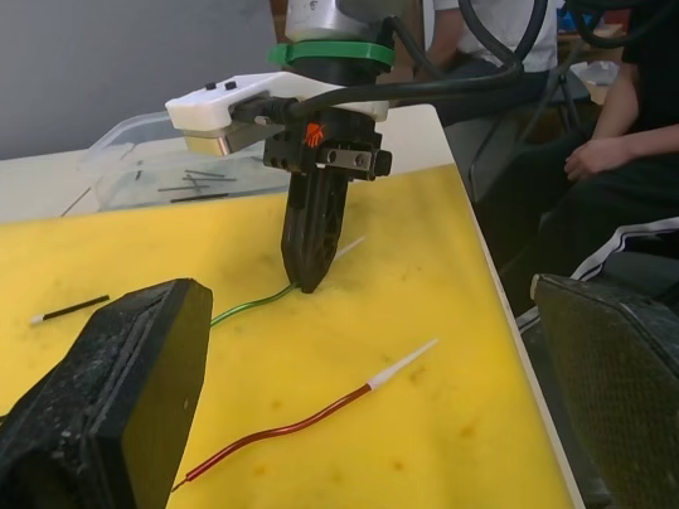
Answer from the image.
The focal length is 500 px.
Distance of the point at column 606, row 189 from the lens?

Around 90.2 centimeters

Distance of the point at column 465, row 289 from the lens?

Around 27.0 centimeters

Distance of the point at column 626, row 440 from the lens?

Around 7.3 centimeters

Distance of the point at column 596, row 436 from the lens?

Around 8.1 centimeters

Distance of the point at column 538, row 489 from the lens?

Around 17.1 centimeters

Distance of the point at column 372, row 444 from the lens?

Around 19.4 centimeters

